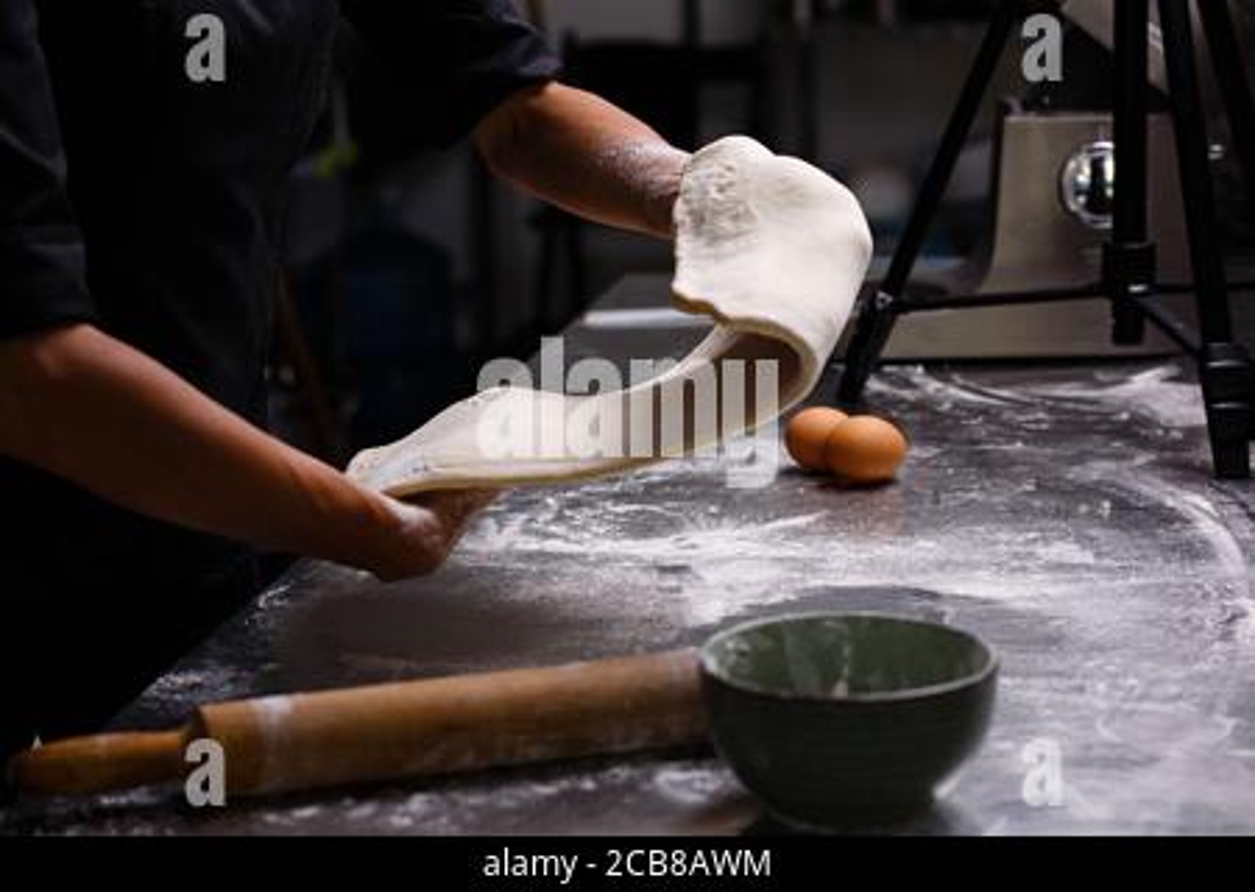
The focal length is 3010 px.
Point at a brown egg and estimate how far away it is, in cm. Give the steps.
Location: (865, 450)
Opposite edges: (824, 452), (904, 447)
Span in the image = sqrt((904 - 824)^2 + (452 - 447)^2) = 80 px
Real span ≈ 5.4 cm
Distance from the camera = focal length * real span / span in the image = 3010 * 5.4 / 80 = 203.2 cm
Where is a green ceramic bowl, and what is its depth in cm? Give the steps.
Location: (846, 712)
Opposite edges: (712, 714), (991, 709)
Span in the image = sqrt((991 - 712)^2 + (714 - 709)^2) = 279 px
Real span ≈ 12.7 cm
Distance from the camera = focal length * real span / span in the image = 3010 * 12.7 / 279 = 137.0 cm
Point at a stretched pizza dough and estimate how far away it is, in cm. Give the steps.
Location: (729, 277)
Opposite edges: (394, 494), (857, 210)
Span in the image = sqrt((857 - 394)^2 + (494 - 210)^2) = 543 px
Real span ≈ 31.1 cm
Distance from the camera = focal length * real span / span in the image = 3010 * 31.1 / 543 = 172.4 cm
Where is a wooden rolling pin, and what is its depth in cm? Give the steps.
Location: (400, 728)
Opposite edges: (9, 767), (701, 701)
Span in the image = sqrt((701 - 9)^2 + (767 - 701)^2) = 695 px
Real span ≈ 33.6 cm
Distance from the camera = focal length * real span / span in the image = 3010 * 33.6 / 695 = 145.5 cm
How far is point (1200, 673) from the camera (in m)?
1.59
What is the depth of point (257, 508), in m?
1.59
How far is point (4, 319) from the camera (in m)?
1.56
